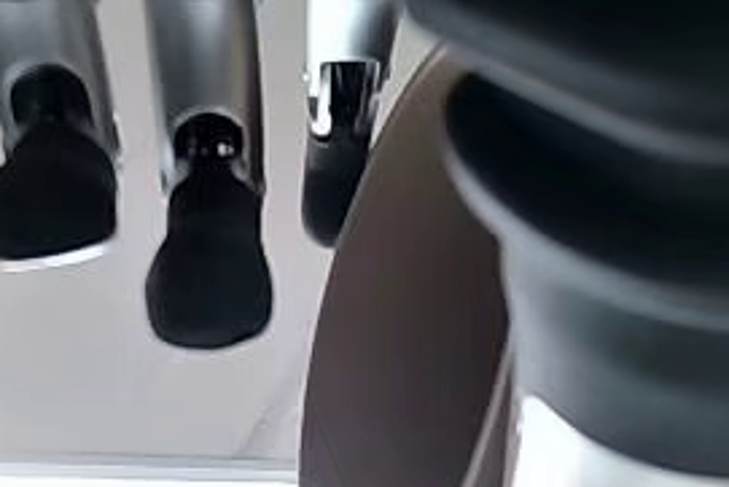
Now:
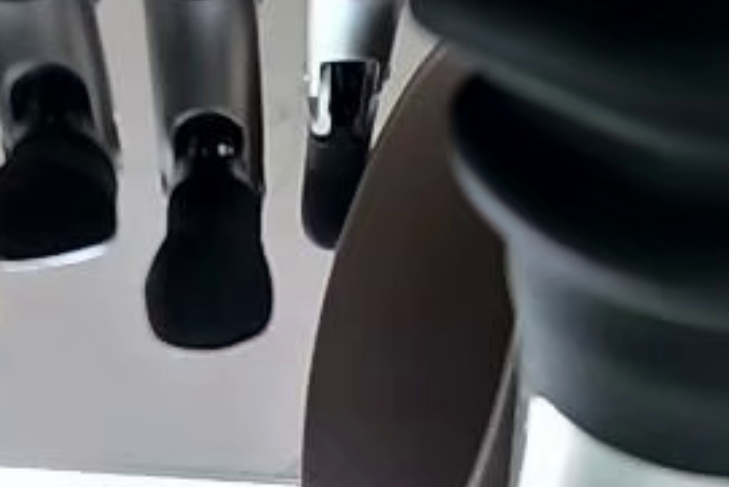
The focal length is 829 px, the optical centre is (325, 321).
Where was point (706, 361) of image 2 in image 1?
on the gripper
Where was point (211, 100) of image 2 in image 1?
on the gripper
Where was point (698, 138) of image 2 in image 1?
on the gripper
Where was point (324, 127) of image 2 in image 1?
on the gripper
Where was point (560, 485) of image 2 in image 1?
on the gripper
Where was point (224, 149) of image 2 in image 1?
on the gripper
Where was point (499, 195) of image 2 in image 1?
on the gripper
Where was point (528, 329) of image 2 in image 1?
on the gripper
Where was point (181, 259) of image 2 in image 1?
on the gripper
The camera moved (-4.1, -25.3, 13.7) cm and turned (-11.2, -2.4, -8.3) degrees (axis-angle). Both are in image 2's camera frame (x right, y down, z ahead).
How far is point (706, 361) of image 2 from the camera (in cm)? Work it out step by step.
In image 1: it moves with the camera, so can't triangulate
Depth by eye ≈ 6.0 cm
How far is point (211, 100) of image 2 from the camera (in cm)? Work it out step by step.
In image 1: it moves with the camera, so can't triangulate
Depth by eye ≈ 12.6 cm
